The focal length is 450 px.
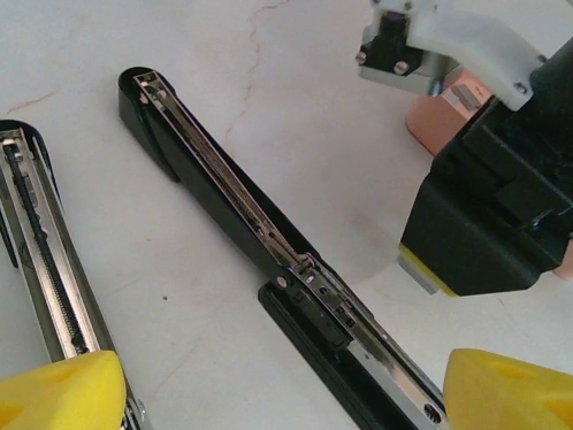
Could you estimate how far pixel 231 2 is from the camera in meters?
0.345

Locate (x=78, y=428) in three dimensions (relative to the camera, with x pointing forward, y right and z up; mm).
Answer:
(75, -35, -36)

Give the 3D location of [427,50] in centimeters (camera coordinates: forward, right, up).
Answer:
(18.2, 5.7, 6.7)

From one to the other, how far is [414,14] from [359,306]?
0.421ft

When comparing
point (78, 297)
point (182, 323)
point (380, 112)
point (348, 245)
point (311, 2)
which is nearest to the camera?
point (78, 297)

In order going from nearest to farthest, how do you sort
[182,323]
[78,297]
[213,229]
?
[78,297], [182,323], [213,229]

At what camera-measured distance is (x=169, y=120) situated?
0.232m

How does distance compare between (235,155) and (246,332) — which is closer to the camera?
(246,332)

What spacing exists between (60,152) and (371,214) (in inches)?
7.13

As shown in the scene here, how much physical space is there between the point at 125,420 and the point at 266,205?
114 mm

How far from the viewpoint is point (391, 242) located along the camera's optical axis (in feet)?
0.911

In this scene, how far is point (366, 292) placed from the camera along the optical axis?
0.253 metres

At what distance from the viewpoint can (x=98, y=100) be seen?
258 mm

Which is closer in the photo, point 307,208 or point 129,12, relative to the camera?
point 307,208

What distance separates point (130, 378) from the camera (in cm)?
19.1

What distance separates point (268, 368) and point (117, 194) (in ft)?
0.378

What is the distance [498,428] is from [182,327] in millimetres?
159

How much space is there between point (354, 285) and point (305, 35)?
210mm

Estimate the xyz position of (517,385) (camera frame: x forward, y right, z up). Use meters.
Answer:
(0.074, 0.037, -0.028)

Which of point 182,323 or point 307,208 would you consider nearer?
point 182,323

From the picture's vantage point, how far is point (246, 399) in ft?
0.665

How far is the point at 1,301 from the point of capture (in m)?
0.188

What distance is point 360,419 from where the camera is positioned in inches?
8.34
